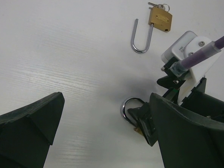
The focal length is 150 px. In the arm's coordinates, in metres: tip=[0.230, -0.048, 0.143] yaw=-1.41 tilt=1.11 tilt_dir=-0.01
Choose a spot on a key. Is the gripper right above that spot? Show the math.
Key: at (157, 5)
Spot straight below the gripper: (84, 100)
Offset right in the image ≈ 0.170 m
Offset up in the image ≈ 0.241 m
Image right, in the arm's axes = (cos(yaw), sin(yaw)) = (cos(-1.41), sin(-1.41)) = (0.160, -0.987)
Image up, in the arm's axes = (-sin(yaw), cos(yaw)) = (0.987, 0.160)
Move = offset right · image right + offset up · image up = 0.170 · (0.160, -0.987) + 0.241 · (0.987, 0.160) = (0.265, -0.129) m
Goal = tip + move = (0.230, -0.048) + (0.265, -0.129) = (0.495, -0.177) m
Length of the move = √(0.265² + (-0.129)²) = 0.295 m
Lined up (within 0.02 m)? 0.295 ≥ 0.02, so no
